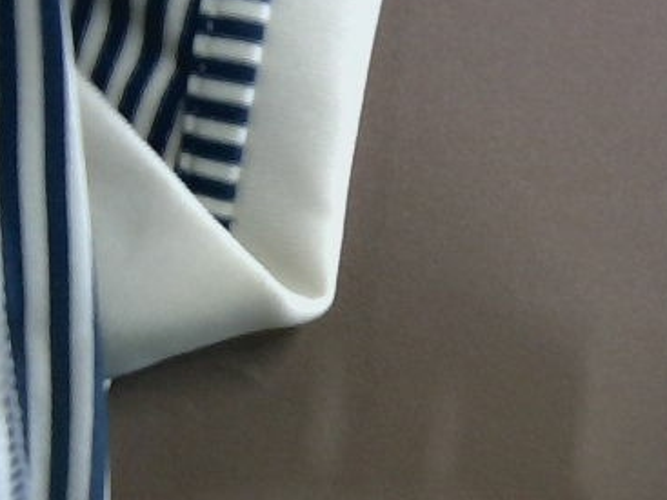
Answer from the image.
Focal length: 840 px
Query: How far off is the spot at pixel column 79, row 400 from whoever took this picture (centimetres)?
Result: roughly 15.3 centimetres
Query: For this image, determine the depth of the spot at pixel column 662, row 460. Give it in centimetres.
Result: roughly 18.7 centimetres
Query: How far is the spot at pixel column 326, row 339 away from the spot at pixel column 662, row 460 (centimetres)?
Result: roughly 8.4 centimetres
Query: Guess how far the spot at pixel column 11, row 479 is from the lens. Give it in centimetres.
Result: roughly 14.9 centimetres
